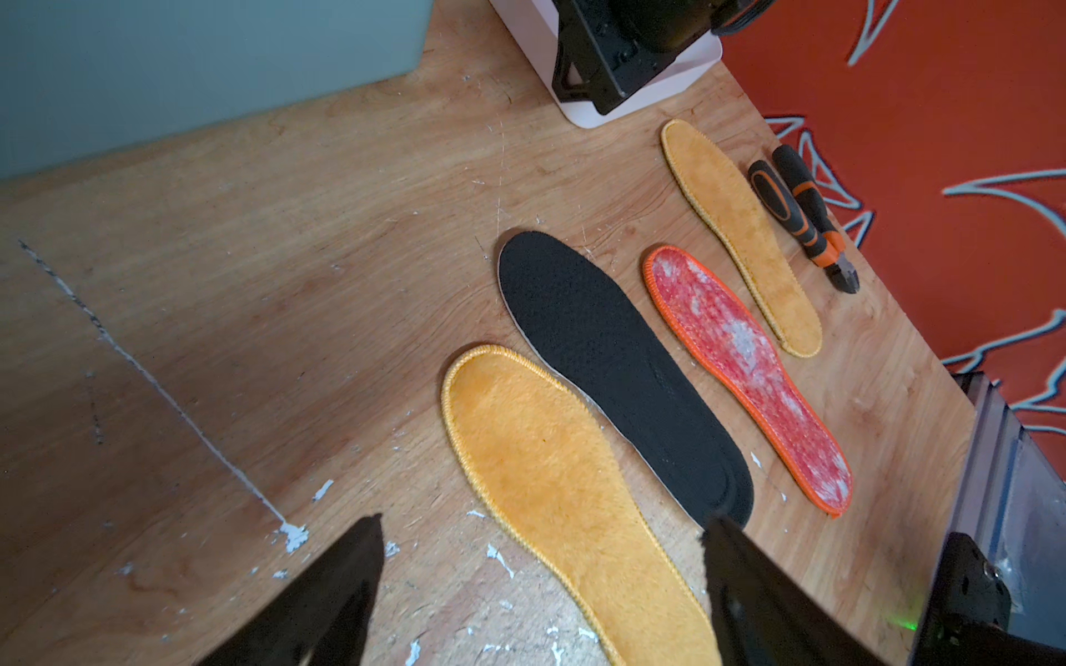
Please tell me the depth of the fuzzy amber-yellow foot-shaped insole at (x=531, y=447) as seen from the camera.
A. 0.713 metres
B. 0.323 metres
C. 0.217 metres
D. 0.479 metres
C
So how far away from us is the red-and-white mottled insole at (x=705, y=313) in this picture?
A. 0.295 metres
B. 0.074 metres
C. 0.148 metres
A
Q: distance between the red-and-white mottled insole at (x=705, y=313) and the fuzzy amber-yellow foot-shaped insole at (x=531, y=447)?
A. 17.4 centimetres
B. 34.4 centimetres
A
